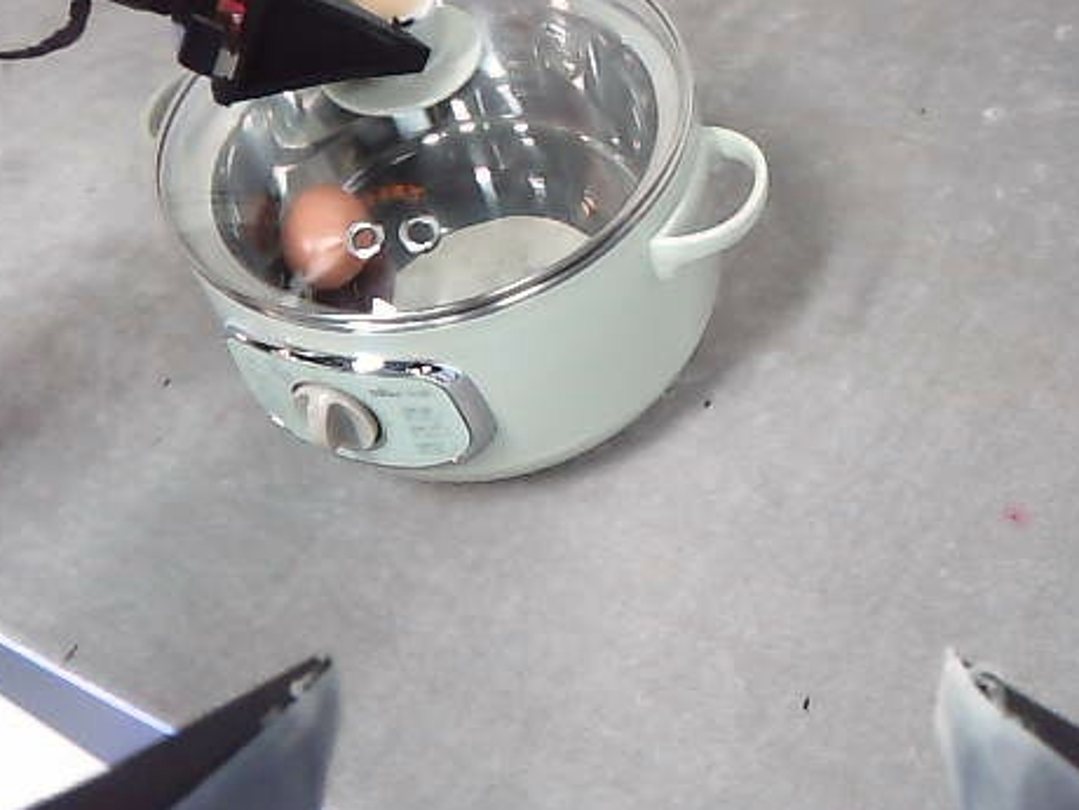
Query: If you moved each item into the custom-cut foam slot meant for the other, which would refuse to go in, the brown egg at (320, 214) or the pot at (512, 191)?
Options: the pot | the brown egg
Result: the pot
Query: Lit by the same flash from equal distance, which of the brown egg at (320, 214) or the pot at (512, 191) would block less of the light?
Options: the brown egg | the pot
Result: the brown egg
